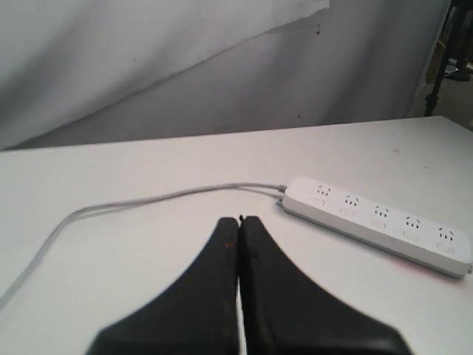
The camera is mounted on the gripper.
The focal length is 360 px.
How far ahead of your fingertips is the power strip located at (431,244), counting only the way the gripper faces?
11.9 in
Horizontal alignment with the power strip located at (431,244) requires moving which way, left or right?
Right
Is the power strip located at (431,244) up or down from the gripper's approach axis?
Down
